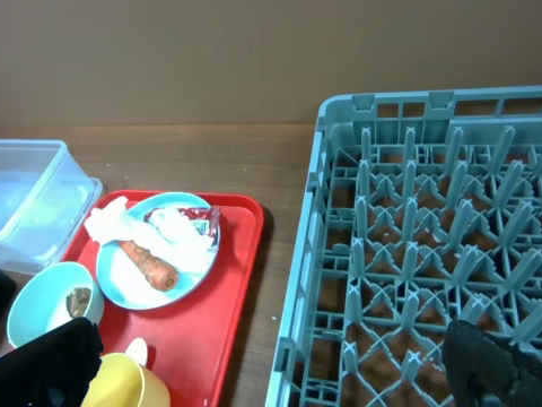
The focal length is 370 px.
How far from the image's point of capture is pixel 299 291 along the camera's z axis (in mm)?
365

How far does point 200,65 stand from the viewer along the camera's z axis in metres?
0.563

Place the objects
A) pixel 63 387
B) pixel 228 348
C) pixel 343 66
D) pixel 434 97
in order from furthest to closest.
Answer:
1. pixel 343 66
2. pixel 434 97
3. pixel 228 348
4. pixel 63 387

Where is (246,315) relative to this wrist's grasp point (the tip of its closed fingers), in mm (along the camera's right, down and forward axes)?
(-29, 101, 348)

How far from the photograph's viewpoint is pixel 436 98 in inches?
18.04

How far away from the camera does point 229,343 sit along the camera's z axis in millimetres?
415

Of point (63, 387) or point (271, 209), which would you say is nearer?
point (63, 387)

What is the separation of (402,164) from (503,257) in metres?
0.168

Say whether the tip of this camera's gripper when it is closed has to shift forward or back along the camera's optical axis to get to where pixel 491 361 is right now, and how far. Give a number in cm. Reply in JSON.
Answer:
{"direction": "back", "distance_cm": 1.9}

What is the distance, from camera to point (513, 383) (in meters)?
0.069

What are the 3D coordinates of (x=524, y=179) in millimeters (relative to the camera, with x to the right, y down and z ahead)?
(302, -29, 432)

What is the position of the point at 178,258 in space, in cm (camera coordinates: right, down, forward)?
(-12.4, 7.4, 49.5)

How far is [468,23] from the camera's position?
16.77 inches

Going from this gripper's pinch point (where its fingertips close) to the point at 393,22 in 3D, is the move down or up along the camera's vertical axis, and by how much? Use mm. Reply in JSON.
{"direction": "up", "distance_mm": 256}

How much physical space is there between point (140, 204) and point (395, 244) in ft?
1.221

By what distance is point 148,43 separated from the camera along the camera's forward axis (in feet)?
1.812

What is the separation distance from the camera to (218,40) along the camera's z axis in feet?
1.706

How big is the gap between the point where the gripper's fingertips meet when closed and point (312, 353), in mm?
327

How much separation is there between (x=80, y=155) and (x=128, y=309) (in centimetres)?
37.2

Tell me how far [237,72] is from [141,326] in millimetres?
387

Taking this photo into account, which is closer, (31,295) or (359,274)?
(359,274)

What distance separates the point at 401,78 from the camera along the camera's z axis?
507 millimetres

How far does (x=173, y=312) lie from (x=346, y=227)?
9.67 inches

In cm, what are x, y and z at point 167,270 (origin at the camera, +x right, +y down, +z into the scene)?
(-13.2, 8.6, 46.8)

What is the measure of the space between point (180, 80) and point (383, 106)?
330mm

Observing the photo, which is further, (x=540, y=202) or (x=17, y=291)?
(x=17, y=291)

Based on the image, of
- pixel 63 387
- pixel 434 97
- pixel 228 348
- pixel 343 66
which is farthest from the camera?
pixel 343 66
